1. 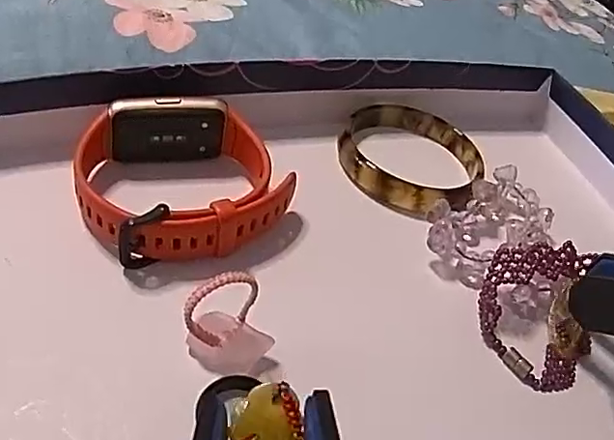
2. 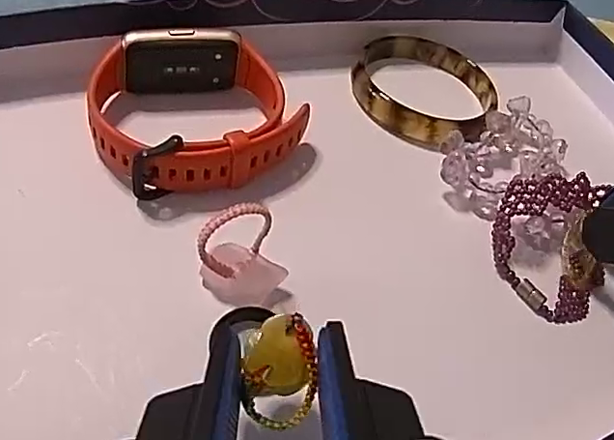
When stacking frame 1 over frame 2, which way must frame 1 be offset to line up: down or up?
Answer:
up
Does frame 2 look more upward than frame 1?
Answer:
no
